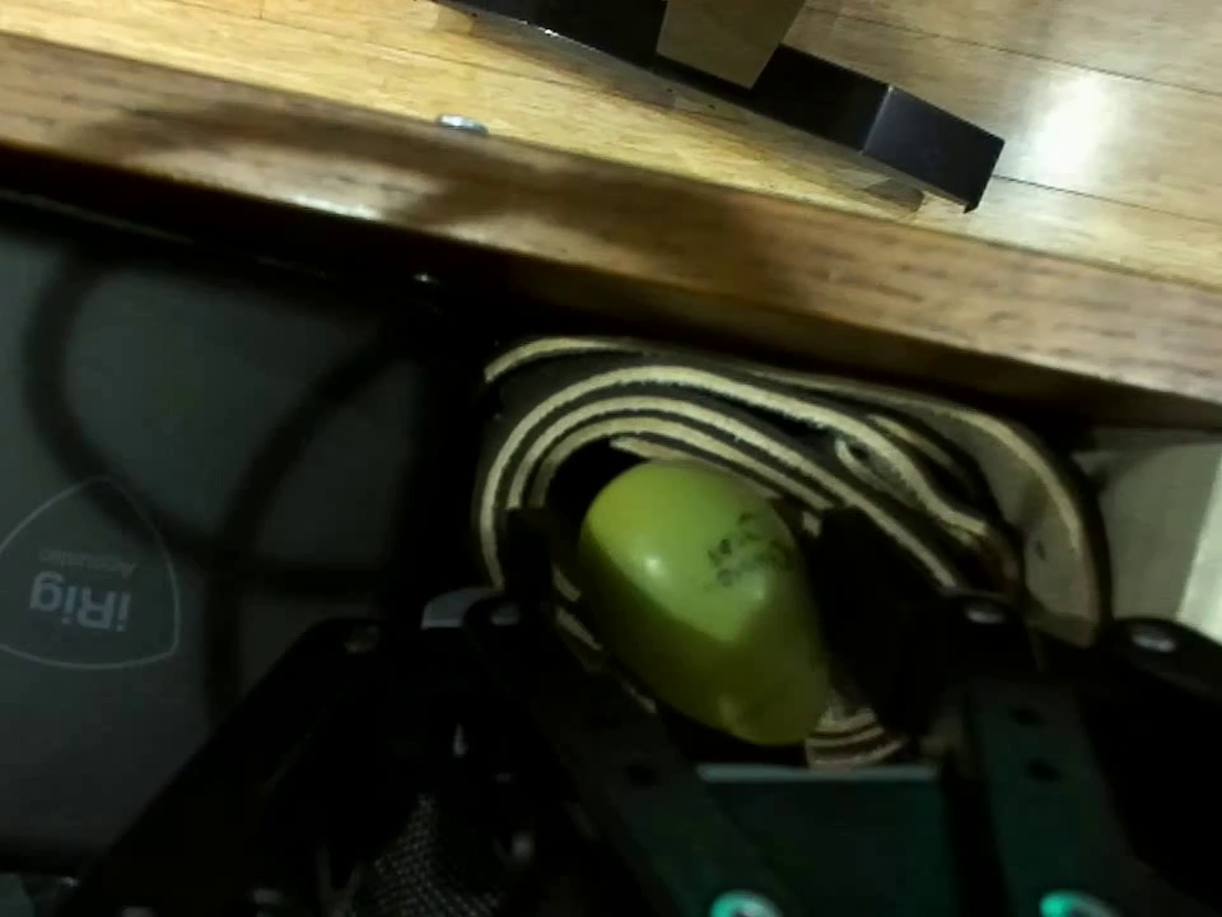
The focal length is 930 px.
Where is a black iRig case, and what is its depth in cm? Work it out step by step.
Position in the image: (75, 535)
Edges: (16, 868), (148, 233)
Size in the image = √((148 − 16)² + (868 − 233)²) = 649 px
Real size ≈ 11.0 cm
Distance from the camera = focal length × real size / size in the image = 930 × 11.0 / 649 = 15.8 cm
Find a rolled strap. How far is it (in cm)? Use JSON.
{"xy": [686, 396], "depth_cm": 17.7}
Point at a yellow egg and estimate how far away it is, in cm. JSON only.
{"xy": [702, 597], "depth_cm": 15.2}
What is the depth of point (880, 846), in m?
0.087
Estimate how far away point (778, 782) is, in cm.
9.5
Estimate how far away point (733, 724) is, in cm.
15.4
